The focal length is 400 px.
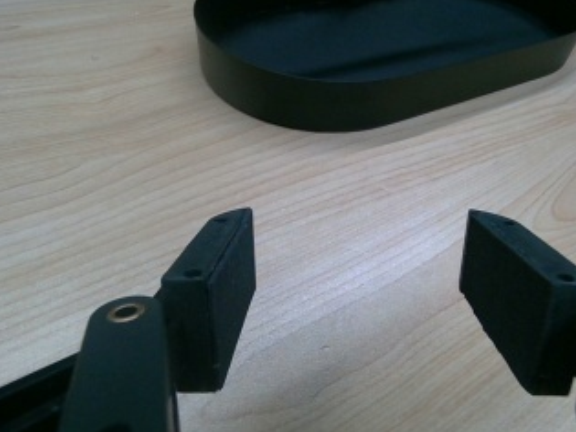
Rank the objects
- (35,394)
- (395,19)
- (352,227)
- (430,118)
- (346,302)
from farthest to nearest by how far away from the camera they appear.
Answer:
(395,19) > (430,118) > (352,227) > (346,302) > (35,394)

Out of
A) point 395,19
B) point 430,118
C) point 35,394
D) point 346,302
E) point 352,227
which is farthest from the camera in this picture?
point 395,19

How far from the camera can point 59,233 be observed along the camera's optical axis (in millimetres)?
168

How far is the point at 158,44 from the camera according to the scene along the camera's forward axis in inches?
10.56

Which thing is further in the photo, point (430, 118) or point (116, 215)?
point (430, 118)

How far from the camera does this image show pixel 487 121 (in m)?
0.227

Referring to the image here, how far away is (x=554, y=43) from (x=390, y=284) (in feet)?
0.701

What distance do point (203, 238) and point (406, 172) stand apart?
0.137 meters

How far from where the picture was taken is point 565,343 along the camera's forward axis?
0.219 ft

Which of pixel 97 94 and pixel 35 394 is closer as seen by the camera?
pixel 35 394

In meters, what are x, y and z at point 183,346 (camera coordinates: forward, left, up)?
(0.074, 0.019, -0.024)

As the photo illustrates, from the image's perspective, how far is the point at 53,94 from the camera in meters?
0.229

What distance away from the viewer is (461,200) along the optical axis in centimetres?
18.5

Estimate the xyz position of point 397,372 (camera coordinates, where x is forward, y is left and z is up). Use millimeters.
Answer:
(132, -38, -53)

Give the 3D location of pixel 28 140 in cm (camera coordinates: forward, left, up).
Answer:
(20.4, 12.6, 3.7)

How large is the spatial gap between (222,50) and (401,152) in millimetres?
106

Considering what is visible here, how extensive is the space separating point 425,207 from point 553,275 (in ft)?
0.382

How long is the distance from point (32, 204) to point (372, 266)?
14.6 centimetres

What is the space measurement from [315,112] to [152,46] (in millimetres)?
131

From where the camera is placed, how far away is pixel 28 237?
167 millimetres

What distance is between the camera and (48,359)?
0.444ft

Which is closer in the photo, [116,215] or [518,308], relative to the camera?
[518,308]

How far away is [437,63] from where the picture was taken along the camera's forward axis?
0.874 feet
